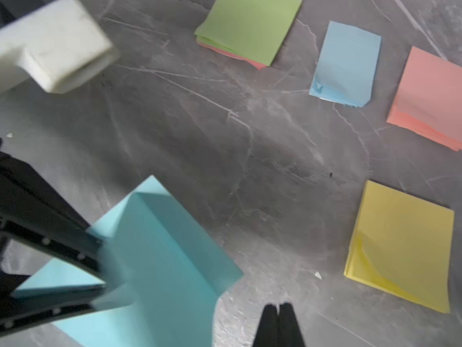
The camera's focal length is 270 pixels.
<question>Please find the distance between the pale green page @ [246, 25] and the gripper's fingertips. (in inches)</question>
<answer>9.0 inches</answer>
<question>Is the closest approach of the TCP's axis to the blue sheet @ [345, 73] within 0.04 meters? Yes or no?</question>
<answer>No</answer>
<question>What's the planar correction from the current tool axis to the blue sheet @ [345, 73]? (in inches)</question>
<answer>2.5 inches right, then 2.0 inches up</answer>
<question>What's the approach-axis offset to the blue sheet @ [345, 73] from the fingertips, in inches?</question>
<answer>7.2 inches</answer>
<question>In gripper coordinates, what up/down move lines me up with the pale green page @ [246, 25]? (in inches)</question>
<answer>3.4 inches up</answer>
